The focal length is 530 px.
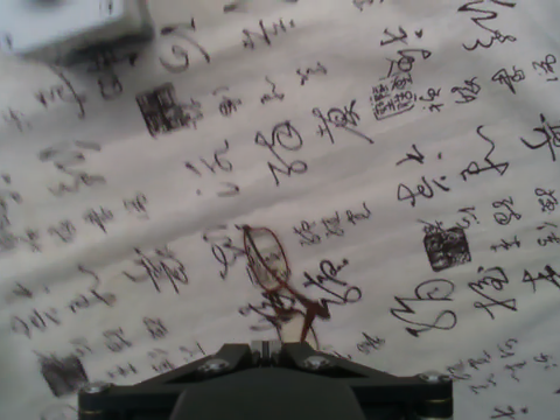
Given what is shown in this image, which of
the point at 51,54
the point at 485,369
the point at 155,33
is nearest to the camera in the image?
the point at 51,54

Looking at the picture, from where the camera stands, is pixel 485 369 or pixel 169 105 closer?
pixel 169 105

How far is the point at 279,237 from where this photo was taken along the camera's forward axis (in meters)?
0.395

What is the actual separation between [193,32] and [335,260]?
0.195 metres

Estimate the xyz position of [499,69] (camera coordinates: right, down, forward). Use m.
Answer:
(0.153, -0.098, 0.369)

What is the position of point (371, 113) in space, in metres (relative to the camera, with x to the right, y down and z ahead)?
(0.066, -0.069, 0.380)

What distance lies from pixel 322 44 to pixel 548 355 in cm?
29.5

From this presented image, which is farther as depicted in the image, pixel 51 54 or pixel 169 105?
pixel 169 105

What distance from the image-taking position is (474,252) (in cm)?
40.0

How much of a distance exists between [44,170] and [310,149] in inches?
7.64

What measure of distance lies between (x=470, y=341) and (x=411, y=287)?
0.065 metres

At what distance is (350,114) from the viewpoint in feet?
1.245

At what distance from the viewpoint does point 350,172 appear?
0.387 meters

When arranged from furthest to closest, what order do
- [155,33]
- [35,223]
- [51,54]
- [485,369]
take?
1. [485,369]
2. [35,223]
3. [155,33]
4. [51,54]

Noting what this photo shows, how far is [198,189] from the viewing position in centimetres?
38.8

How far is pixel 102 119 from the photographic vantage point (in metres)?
0.376

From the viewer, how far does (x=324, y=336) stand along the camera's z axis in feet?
1.348

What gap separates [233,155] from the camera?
1.258 ft

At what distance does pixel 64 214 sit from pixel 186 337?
0.131 m

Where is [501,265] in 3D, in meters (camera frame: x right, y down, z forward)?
(0.167, 0.042, 0.403)

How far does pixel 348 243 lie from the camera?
1.303ft

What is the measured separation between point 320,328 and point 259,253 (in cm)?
7.6

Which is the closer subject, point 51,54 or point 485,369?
point 51,54
